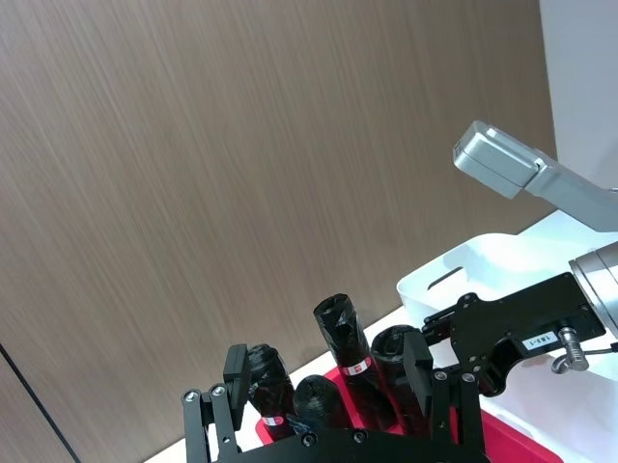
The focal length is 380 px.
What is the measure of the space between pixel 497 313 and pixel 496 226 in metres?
0.537

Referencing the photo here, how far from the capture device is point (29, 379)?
1.434ft

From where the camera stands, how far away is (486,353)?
26.4 cm

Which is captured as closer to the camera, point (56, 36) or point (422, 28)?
point (56, 36)

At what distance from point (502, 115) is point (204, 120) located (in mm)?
570

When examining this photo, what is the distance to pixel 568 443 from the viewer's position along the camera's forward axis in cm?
34.5

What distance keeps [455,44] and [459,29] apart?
2.8cm

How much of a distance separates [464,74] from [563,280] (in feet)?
1.701

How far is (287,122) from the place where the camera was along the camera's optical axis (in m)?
0.545

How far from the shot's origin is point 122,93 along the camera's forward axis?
453 mm

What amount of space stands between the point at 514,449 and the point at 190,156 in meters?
0.462

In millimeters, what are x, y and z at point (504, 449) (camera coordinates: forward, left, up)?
(321, -166, -192)

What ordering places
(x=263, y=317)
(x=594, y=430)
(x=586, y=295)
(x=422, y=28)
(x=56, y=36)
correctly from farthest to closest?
(x=422, y=28), (x=263, y=317), (x=56, y=36), (x=594, y=430), (x=586, y=295)

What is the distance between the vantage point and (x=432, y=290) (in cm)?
53.7

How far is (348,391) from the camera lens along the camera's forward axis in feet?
1.432

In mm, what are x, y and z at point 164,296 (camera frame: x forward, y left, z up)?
(496, 191, -93)

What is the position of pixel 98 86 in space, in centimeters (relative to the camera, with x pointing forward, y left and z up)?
(44.2, 24.9, 16.4)

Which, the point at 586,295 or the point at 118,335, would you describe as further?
the point at 118,335

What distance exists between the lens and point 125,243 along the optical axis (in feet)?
1.543

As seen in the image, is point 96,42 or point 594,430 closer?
point 594,430

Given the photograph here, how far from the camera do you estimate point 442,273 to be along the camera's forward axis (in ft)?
1.793

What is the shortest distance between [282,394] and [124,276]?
0.831ft

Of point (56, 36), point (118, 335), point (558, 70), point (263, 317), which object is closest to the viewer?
point (56, 36)
